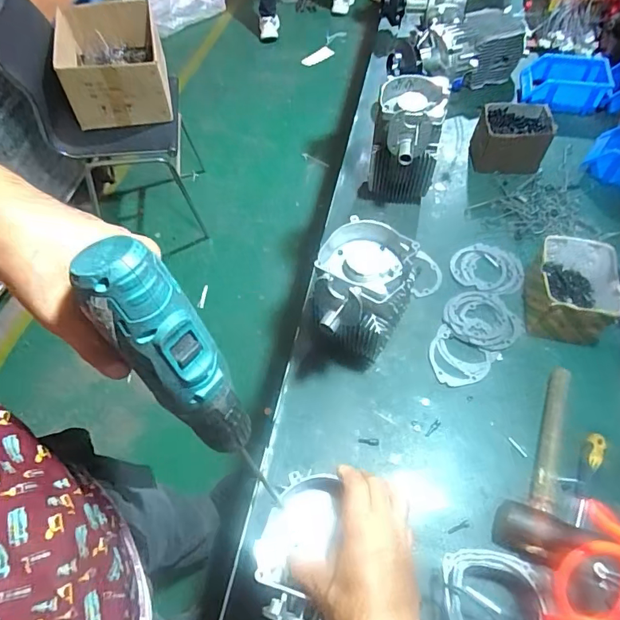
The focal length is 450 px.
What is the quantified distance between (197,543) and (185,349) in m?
0.927

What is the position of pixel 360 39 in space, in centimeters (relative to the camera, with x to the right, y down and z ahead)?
(27.9, -148.2, 250.7)

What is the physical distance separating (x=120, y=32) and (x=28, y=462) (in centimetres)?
166.2

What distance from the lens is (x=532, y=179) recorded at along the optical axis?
0.951m

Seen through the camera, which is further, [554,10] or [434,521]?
[554,10]

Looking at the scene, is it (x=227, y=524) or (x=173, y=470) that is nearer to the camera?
(x=227, y=524)

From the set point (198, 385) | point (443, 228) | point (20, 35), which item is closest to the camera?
point (198, 385)

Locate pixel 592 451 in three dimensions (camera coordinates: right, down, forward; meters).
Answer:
(0.398, 0.200, 0.622)

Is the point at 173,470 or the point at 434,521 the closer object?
the point at 434,521

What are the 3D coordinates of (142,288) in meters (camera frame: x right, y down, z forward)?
(-0.091, -0.012, 0.246)

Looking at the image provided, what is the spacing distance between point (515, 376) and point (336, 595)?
19.05 inches

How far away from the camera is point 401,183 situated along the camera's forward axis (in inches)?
35.12

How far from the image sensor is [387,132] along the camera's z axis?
0.800 m

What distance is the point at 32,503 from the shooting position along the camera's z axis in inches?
10.98

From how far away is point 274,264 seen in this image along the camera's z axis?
1786 mm

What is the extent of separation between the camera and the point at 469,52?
1.075 meters

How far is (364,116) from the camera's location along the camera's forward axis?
1119mm

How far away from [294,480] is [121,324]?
280mm

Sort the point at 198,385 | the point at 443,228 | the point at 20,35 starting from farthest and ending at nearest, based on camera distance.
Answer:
the point at 20,35, the point at 443,228, the point at 198,385

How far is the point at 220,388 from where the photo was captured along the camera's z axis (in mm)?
306

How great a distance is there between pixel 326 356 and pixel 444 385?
198 mm

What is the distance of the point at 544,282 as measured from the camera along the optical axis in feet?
2.326

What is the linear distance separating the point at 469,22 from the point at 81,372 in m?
1.535
